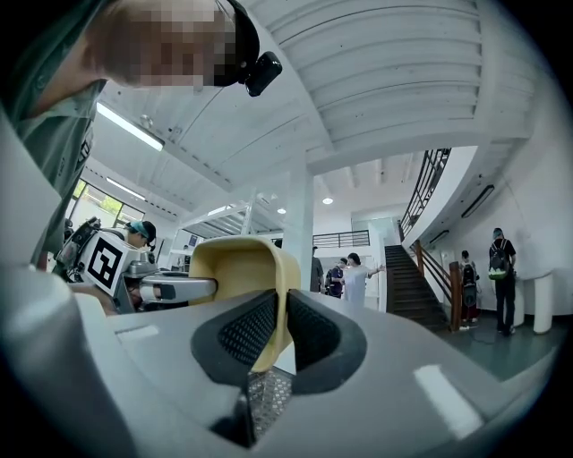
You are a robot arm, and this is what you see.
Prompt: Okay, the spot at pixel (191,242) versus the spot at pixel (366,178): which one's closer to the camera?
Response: spot at pixel (191,242)

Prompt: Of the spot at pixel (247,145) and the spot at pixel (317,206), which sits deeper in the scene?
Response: spot at pixel (317,206)

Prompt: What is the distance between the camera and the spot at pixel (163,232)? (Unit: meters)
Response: 3.90

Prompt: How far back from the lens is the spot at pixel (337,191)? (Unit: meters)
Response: 7.01

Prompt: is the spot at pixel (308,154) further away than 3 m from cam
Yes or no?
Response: no

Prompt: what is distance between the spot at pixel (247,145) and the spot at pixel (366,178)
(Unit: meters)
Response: 6.12

